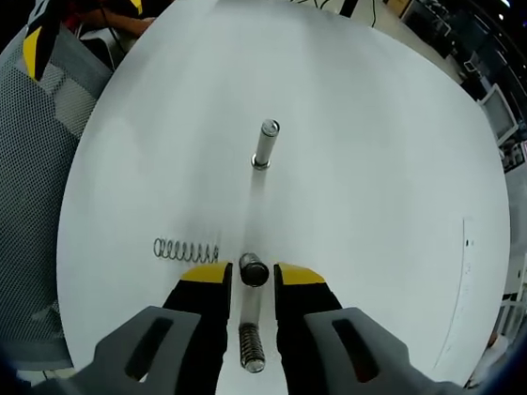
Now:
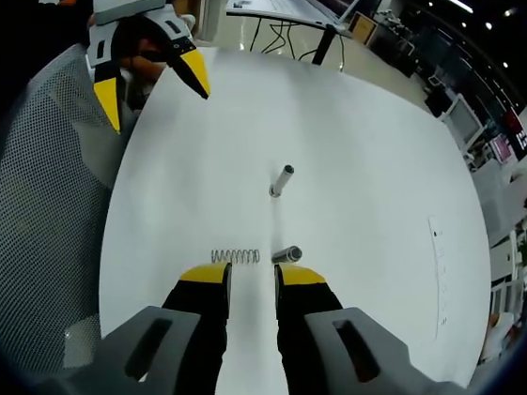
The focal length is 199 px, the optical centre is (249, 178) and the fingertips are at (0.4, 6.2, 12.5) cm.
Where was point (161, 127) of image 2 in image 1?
[135, 86]
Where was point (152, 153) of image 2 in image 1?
[121, 118]
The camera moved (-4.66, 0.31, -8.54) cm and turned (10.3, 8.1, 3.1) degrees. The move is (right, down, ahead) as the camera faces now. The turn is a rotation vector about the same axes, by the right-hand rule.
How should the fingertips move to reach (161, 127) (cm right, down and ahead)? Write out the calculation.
In image 1: (135, 86)
Lens distortion: too large to triangulate
Depth ≈ 28.3 cm
Right of the camera ≈ -13.8 cm
Down from the camera ≈ -8.1 cm
Offset = (right, down, depth) - fingertips = (-13.8, -8.1, 28.3) - (0.4, 6.2, 12.5) = (-14.2, -14.3, 15.8) cm
Is that point where the fingertips would close? no
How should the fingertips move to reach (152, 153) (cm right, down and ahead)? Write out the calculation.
In image 1: (121, 118)
Lens distortion: too large to triangulate
Depth ≈ 25.8 cm
Right of the camera ≈ -13.7 cm
Down from the camera ≈ -3.6 cm
Offset = (right, down, depth) - fingertips = (-13.7, -3.6, 25.8) - (0.4, 6.2, 12.5) = (-14.1, -9.8, 13.3) cm
Is that point where the fingertips would close? no
